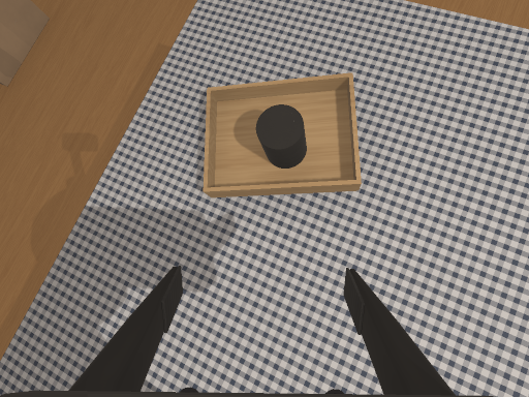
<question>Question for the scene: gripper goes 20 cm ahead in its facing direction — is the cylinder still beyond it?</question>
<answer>no</answer>
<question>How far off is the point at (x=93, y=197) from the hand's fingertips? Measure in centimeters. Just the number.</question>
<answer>29</answer>
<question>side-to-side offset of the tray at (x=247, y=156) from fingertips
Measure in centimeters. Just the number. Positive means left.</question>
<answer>2</answer>
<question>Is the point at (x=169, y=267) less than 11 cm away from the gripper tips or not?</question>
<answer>no</answer>
